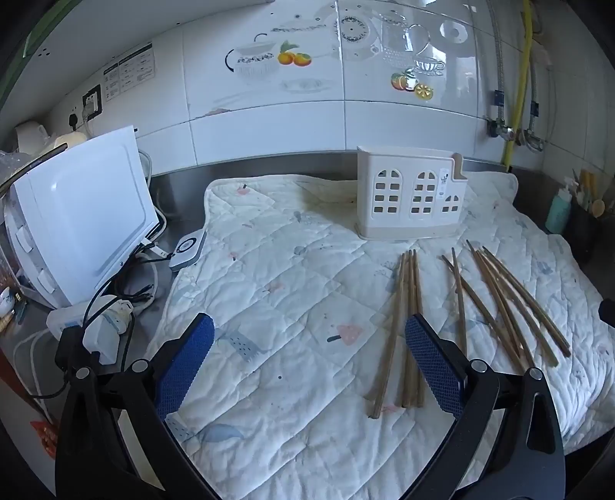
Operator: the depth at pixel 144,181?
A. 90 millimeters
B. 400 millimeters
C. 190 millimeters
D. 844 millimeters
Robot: B
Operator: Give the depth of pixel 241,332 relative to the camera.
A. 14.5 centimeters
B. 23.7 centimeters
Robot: B
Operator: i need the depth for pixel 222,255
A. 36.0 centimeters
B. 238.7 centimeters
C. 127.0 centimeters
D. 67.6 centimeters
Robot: A
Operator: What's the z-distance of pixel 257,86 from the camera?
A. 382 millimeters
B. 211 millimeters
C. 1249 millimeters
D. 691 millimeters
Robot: A
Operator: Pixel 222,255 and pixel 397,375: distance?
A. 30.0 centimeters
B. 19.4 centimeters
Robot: A
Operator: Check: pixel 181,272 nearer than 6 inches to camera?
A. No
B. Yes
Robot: A
